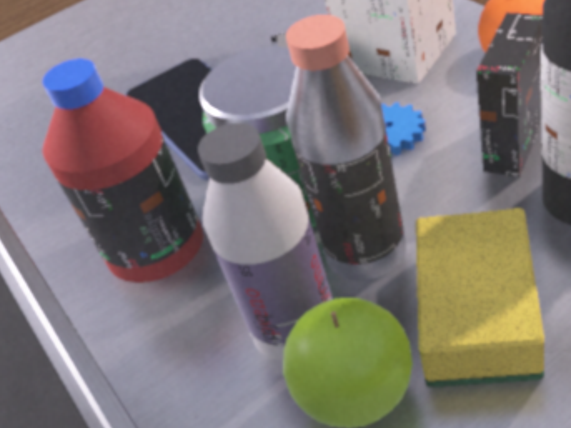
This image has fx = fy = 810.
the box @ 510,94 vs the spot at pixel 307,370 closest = The spot at pixel 307,370
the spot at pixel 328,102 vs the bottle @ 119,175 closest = The spot at pixel 328,102
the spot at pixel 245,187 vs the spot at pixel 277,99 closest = The spot at pixel 245,187
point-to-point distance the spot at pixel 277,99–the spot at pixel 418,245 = 4.7 inches
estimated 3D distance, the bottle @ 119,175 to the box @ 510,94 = 9.4 inches
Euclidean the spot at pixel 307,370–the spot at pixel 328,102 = 5.4 inches
